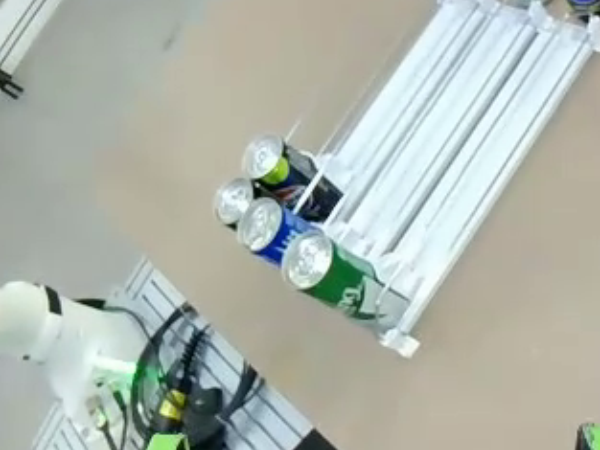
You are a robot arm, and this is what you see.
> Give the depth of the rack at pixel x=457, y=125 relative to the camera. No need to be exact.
roughly 71 cm
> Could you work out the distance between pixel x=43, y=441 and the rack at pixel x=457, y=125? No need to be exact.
roughly 98 cm
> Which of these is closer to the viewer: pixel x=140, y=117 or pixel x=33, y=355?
pixel x=33, y=355
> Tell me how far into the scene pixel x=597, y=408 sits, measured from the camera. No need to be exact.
roughly 52 cm
